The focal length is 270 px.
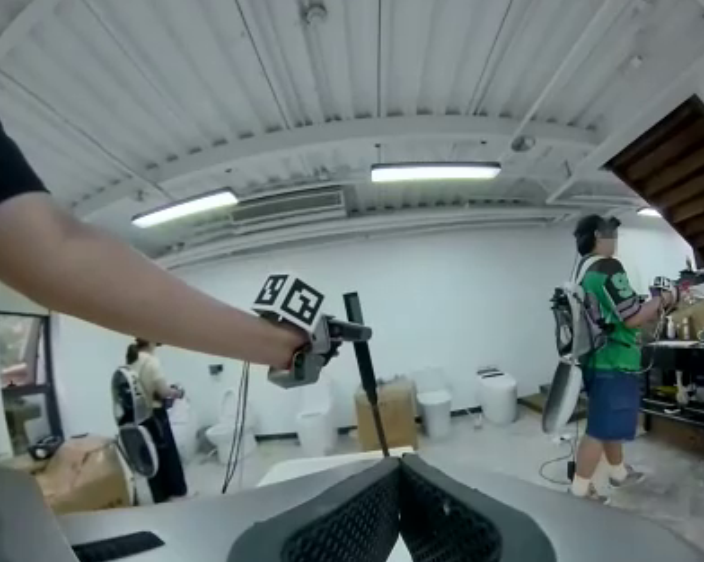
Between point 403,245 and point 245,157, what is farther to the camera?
point 403,245

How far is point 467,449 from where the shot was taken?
2.068 metres

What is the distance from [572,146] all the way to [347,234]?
8.770 ft

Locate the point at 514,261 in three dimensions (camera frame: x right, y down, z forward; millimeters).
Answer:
(2212, -336, 3341)

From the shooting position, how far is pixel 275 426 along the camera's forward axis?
3177 mm

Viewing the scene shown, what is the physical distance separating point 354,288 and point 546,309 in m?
2.689

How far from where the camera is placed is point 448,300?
3320 mm

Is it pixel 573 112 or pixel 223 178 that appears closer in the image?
pixel 573 112

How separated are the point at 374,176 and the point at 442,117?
751mm

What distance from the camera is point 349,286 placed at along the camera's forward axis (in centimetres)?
345.8

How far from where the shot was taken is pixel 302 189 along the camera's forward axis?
2.784 meters

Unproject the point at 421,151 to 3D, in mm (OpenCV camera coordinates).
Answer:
(634, -1286, 2537)

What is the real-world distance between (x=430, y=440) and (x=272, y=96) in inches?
132.74

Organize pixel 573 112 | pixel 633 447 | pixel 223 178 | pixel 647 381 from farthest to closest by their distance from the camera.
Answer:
pixel 223 178
pixel 573 112
pixel 647 381
pixel 633 447

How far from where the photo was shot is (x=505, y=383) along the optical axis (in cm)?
259.6

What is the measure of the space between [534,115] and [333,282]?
2.813 meters

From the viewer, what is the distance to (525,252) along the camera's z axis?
3.352 metres

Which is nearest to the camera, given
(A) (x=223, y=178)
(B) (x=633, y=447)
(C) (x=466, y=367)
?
(B) (x=633, y=447)

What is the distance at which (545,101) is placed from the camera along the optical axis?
1.753 m

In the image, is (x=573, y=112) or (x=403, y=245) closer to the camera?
(x=573, y=112)

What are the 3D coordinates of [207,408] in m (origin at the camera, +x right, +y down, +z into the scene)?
(-2.001, 1.619, 3.267)

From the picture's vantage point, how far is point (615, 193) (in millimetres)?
2669

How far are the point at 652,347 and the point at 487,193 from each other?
2.696 m
